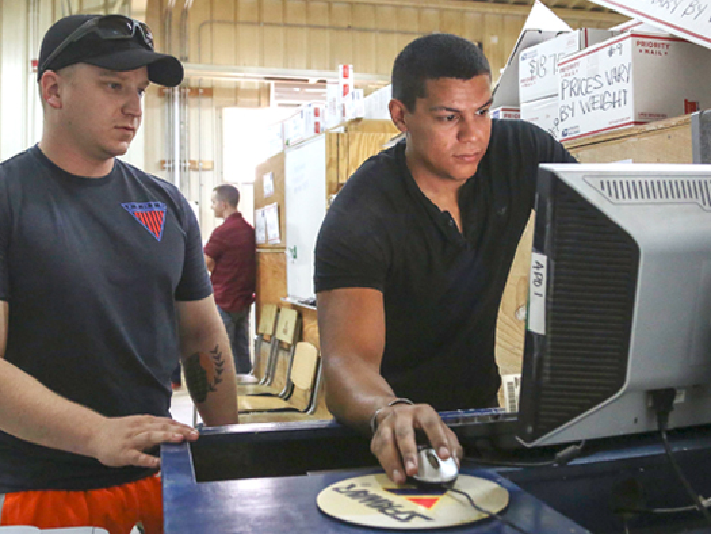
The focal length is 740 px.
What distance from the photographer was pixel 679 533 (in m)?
0.93

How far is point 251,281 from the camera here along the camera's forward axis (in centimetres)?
545

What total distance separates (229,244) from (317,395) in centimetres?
190

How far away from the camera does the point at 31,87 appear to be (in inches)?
272

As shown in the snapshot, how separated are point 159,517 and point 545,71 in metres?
1.69

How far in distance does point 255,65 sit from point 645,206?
7.40 metres

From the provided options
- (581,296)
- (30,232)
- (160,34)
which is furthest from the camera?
(160,34)

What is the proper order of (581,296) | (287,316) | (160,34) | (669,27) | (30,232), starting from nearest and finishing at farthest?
(581,296), (30,232), (669,27), (287,316), (160,34)

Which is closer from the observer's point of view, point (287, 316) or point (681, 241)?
point (681, 241)

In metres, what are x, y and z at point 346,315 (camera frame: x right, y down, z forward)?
(-0.02, 0.08, 1.30)

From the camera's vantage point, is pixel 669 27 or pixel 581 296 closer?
pixel 581 296

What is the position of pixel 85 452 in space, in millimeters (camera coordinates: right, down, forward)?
(-425, 291, 1156)

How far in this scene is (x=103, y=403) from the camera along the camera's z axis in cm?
140

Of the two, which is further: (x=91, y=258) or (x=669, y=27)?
(x=669, y=27)

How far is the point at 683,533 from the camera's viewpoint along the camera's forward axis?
92 cm

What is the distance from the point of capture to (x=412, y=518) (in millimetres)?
723

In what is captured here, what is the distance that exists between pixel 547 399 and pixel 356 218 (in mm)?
664

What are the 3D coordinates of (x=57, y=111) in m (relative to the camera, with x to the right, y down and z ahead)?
(-0.59, -0.30, 1.44)

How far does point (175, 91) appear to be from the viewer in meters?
7.53

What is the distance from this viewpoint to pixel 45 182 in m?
1.41

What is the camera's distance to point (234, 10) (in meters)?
7.66

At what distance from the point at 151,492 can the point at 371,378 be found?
22.1 inches

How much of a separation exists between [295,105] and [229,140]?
2.78 ft
